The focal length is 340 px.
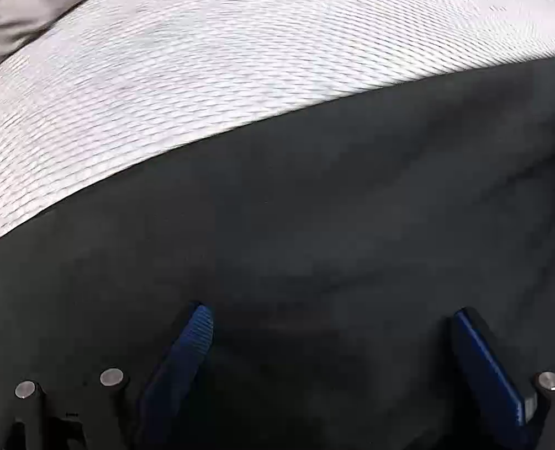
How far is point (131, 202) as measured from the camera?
0.155 meters

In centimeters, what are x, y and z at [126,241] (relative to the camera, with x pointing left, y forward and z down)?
(7.0, 14.6, 0.7)

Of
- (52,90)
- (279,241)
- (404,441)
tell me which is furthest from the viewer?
(52,90)

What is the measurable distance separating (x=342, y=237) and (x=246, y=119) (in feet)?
0.275

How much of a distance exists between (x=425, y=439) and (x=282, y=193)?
4.83 inches

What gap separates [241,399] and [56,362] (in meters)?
0.083

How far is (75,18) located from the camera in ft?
0.979

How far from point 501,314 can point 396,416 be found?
0.215 ft

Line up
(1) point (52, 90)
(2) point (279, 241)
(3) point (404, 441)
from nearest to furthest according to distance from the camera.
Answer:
(3) point (404, 441), (2) point (279, 241), (1) point (52, 90)

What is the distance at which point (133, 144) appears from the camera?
173 mm

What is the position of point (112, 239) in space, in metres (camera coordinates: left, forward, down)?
(0.078, 0.146, 0.007)

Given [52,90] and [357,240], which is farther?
[52,90]

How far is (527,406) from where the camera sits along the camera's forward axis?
57 mm

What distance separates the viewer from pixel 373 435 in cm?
10.8

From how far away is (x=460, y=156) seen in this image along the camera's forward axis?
164 millimetres

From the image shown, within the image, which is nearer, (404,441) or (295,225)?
(404,441)

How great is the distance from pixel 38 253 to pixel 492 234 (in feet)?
0.748

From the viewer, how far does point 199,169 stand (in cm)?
16.3

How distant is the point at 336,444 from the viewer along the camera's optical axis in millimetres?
106

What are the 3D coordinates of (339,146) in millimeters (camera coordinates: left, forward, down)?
(-31, 168, -40)

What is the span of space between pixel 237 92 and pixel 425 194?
12.2 centimetres

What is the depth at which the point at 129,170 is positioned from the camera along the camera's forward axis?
0.539ft

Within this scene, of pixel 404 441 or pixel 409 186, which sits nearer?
pixel 404 441
